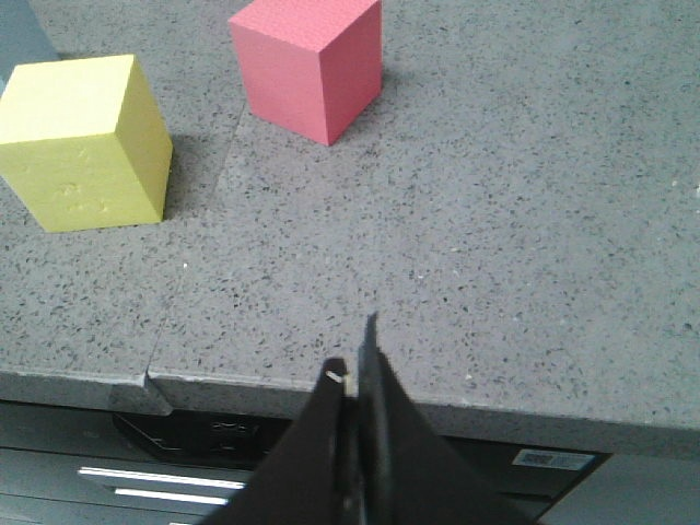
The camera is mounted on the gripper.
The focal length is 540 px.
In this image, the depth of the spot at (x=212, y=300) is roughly 255 millimetres.
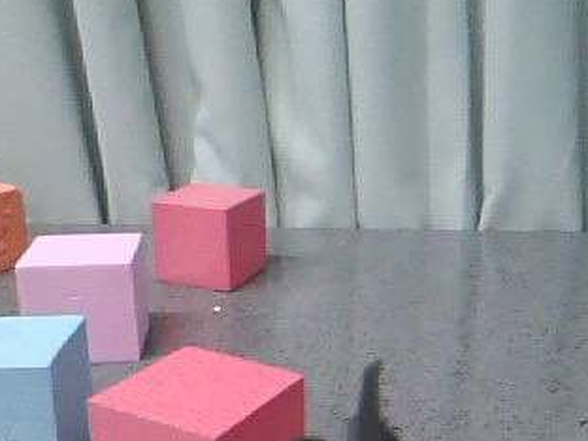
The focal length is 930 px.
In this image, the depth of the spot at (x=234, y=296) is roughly 634 millimetres.
